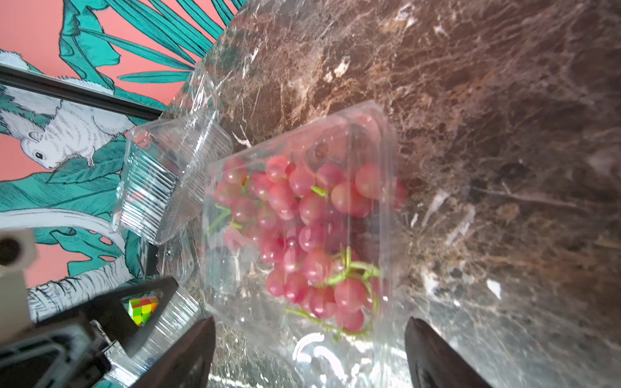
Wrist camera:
what is distance of pixel (580, 277) to the camera
Answer in inches. Use a full sentence.
Answer:
Pixel (580, 277) is at a depth of 3.9 inches.
Checking: how far is pixel (116, 313) from my camera right now, in inches? Use a full sentence.
Answer:
In camera coordinates, pixel (116, 313) has a depth of 8.3 inches.
Distance between pixel (580, 277) and pixel (116, 313) please
Answer in inches. Use a full sentence.
Answer:
The distance from pixel (580, 277) to pixel (116, 313) is 12.8 inches.
what depth is pixel (41, 196) at
Answer in inches. Use a full sentence.
Answer:
Measured from the camera, pixel (41, 196) is 20.9 inches away.
